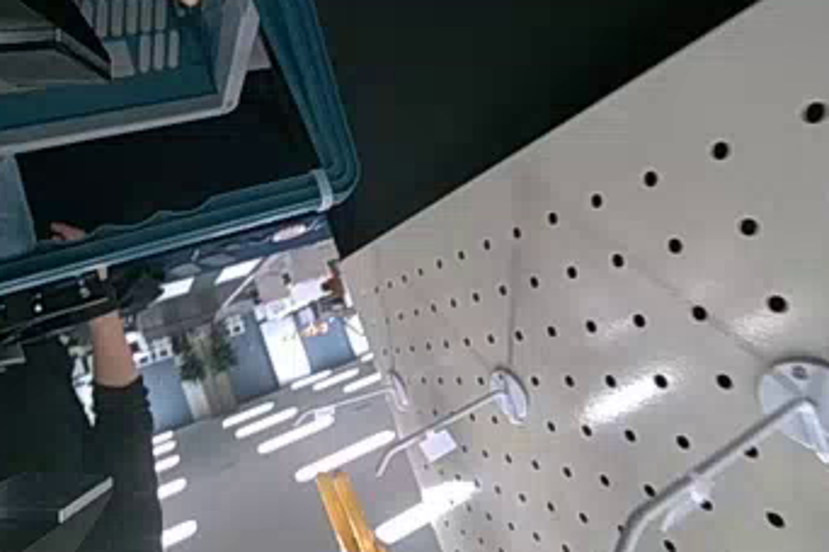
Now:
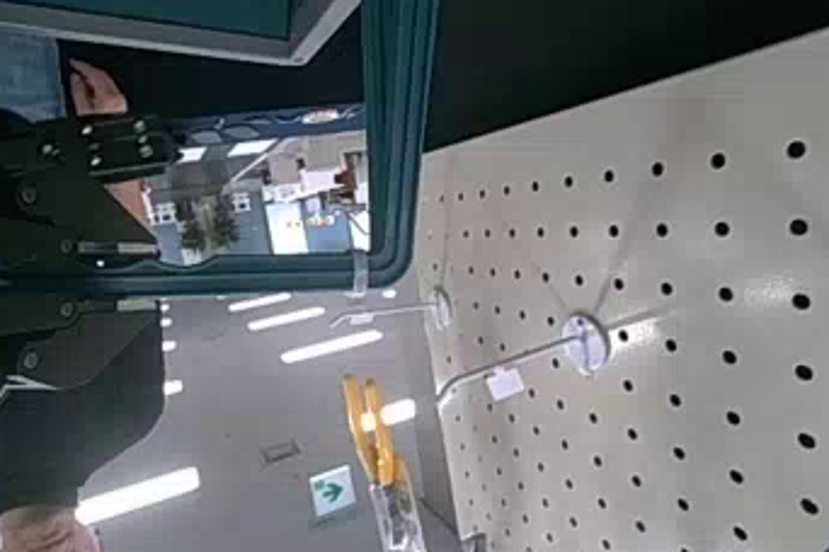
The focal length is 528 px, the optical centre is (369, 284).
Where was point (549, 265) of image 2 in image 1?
[466, 330]
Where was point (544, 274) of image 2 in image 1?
[465, 340]
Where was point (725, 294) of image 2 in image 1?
[591, 326]
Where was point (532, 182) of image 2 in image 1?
[436, 261]
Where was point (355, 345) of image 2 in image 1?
[366, 451]
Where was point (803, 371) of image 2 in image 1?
[660, 380]
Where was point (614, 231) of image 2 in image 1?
[503, 290]
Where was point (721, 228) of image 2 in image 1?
[571, 272]
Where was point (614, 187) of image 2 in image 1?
[492, 253]
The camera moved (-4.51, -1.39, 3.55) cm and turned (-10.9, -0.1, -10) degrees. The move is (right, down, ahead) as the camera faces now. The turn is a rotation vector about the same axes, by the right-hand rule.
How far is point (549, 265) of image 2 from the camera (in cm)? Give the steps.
Match in image 1: (466, 330)
Lens distortion: small
Without the rotation = (466, 330) rotated by (10.9, 0.1, 10) degrees = (466, 246)
Shift in x = 466 − 549 = -83 px
Pixels from centre = 466 − 369 = 97 px
Depth = (focal length × move right − pixels from centre × move ahead) ÷ shift = (528 × (-4.51) − 97 × 3.55) ÷ (-83) = (-2381.28 − 344.35) ÷ (-83) = -2725.63 ÷ (-83) = 32.8 cm
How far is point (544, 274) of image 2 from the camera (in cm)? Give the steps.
Match in image 1: (465, 340)
Lens distortion: small
Without the rotation = (465, 340) rotated by (10.9, 0.1, 10) degrees = (463, 256)
Shift in x = 463 − 544 = -81 px
Pixels from centre = 463 − 369 = 94 px
Depth = (focal length × move right − pixels from centre × move ahead) ÷ shift = (528 × (-4.51) − 94 × 3.55) ÷ (-81) = (-2381.28 − 333.7) ÷ (-81) = -2714.98 ÷ (-81) = 33.5 cm
